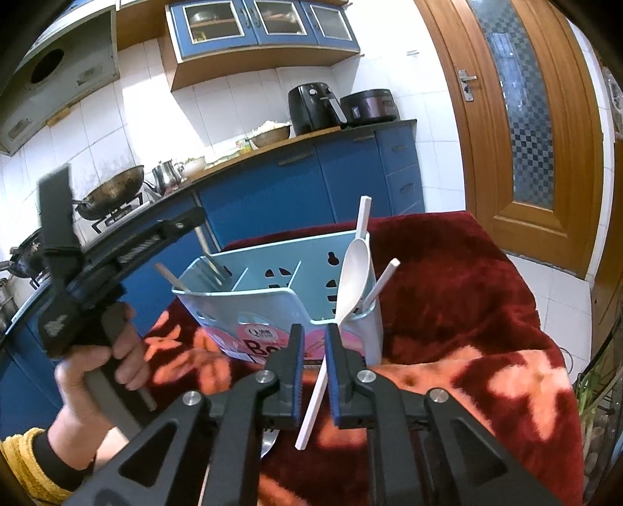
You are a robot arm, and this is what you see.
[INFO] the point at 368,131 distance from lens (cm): 94.0
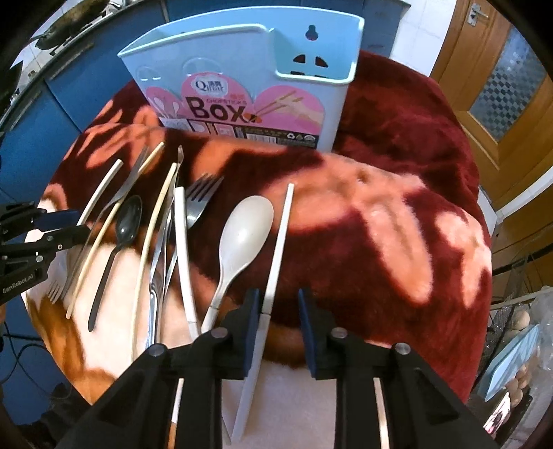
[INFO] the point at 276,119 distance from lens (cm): 14.0
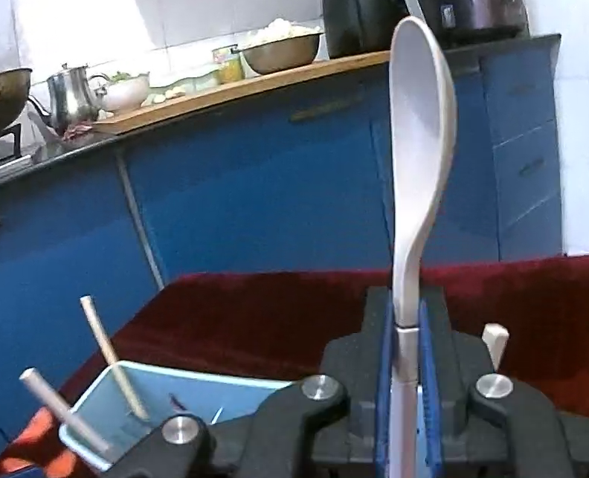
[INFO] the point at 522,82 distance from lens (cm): 109.3
